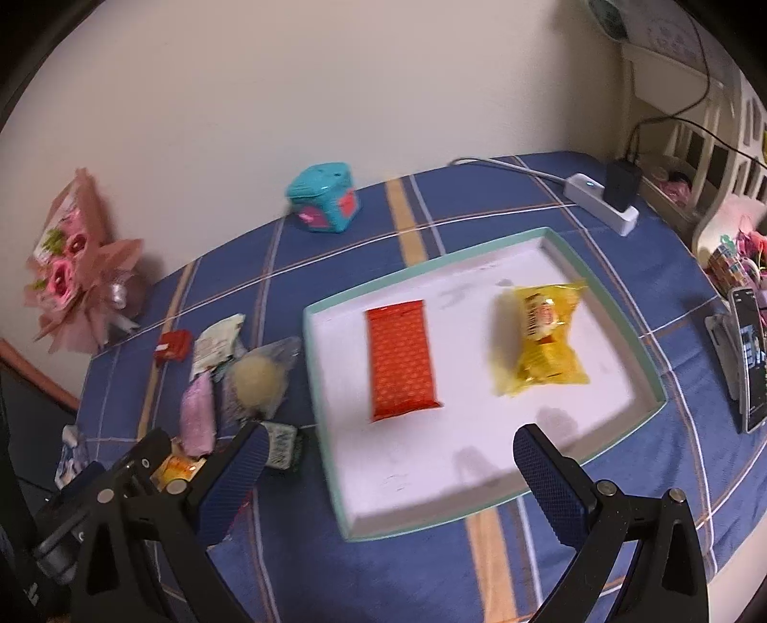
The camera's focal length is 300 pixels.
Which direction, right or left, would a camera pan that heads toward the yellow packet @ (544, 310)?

right

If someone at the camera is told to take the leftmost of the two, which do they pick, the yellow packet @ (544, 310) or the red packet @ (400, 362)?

the red packet

